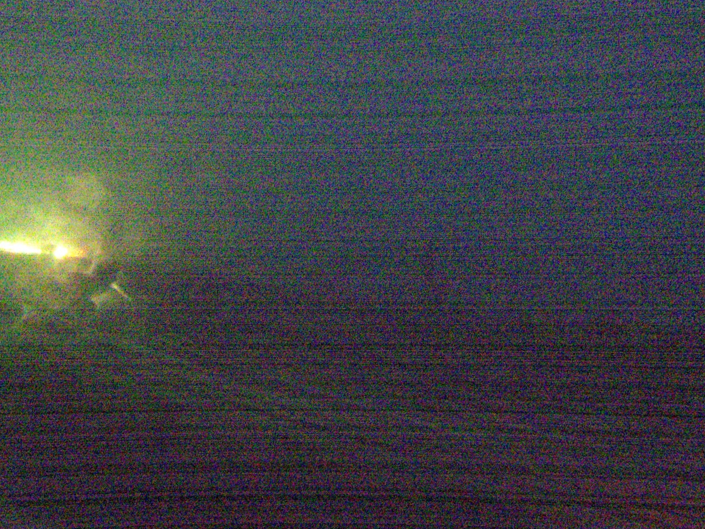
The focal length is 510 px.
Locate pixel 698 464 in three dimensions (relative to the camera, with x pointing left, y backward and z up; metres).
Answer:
(-6.77, -10.57, -3.81)

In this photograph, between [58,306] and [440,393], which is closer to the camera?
[440,393]

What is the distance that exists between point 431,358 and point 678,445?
1265 cm

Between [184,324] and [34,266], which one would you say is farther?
[184,324]

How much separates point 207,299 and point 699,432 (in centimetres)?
3814

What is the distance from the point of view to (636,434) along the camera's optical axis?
14157mm

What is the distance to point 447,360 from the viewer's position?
80.5 ft

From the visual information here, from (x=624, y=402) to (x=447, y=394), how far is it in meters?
10.6

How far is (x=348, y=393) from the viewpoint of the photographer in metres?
11.1

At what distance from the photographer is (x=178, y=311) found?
87.9 feet

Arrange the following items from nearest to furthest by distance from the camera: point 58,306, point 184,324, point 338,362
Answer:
point 338,362 < point 58,306 < point 184,324

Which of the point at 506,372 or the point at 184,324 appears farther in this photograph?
the point at 506,372

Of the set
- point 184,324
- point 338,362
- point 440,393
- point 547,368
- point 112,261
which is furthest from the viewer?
point 547,368

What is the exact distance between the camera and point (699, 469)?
9423 millimetres

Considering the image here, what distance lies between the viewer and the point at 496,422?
10.5 metres

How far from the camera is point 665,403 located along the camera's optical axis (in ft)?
73.7

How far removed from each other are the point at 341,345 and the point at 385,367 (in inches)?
200

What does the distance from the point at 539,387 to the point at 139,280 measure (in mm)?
18271

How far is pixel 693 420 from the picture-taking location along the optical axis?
18.9m

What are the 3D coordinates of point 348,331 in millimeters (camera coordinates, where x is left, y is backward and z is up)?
(337, -33211, -4248)

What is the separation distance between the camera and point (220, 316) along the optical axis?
27903mm

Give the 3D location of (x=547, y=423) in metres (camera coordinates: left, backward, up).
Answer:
(-4.29, -11.61, -3.42)

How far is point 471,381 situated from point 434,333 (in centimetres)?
2995
